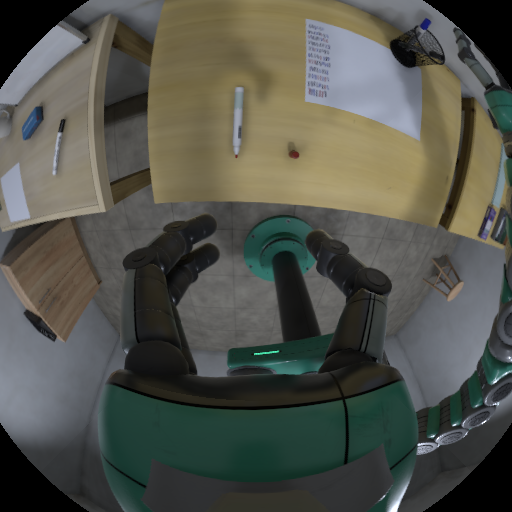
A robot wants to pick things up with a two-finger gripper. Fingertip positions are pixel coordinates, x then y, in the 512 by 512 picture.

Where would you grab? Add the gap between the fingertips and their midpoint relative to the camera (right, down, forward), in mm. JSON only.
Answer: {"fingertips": [[228, 122], [249, 122]], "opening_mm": 36, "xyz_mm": [-30, -231, 258]}

